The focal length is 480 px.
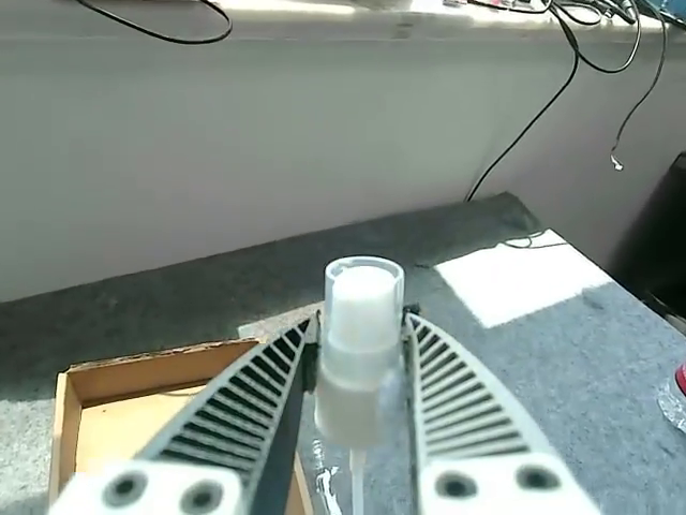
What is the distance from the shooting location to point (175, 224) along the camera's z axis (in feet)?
1.59

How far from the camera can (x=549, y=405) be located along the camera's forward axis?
0.47 m

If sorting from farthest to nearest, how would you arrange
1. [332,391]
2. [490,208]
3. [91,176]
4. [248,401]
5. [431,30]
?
[490,208] > [431,30] > [91,176] > [332,391] > [248,401]

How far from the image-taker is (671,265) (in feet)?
3.61

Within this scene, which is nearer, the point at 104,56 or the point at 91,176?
the point at 104,56

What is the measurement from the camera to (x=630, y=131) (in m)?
0.81

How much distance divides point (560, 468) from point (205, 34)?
345mm

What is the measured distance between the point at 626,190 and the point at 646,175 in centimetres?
5.1

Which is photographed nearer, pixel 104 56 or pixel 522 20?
pixel 104 56

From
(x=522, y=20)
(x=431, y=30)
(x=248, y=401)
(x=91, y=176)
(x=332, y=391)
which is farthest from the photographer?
(x=522, y=20)

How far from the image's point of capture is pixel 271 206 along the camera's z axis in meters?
0.54

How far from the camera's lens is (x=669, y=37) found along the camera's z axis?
25.81 inches

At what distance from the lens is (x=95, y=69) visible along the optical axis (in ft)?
1.17

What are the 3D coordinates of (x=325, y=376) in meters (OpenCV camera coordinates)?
(-0.004, 0.031, 0.124)

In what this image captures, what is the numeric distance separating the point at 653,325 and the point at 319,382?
0.60 meters

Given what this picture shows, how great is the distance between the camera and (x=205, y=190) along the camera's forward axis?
479mm

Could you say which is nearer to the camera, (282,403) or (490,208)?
(282,403)

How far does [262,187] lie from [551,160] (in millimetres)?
484

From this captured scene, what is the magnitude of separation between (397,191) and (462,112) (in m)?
0.13

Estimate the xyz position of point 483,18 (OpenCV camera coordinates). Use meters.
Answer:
(0.139, -0.233, 0.476)

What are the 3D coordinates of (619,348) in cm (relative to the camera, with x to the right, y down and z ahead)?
(31.0, 10.2, 54.5)

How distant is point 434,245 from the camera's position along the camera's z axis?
0.63m

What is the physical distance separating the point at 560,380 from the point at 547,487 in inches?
18.44
